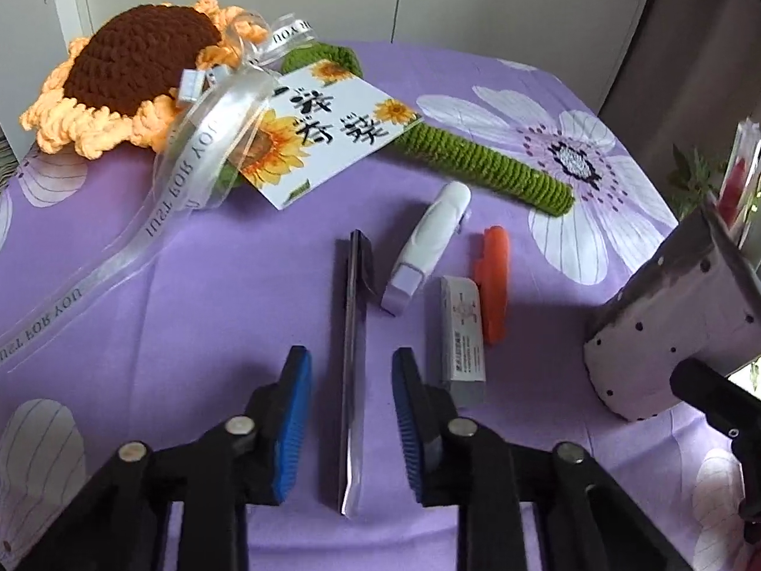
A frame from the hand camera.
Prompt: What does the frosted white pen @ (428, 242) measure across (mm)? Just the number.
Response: 16

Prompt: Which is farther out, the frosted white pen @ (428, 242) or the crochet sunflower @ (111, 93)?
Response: crochet sunflower

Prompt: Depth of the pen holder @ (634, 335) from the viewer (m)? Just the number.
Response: 0.118

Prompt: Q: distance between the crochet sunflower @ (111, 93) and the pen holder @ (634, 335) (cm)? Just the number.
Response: 31.8

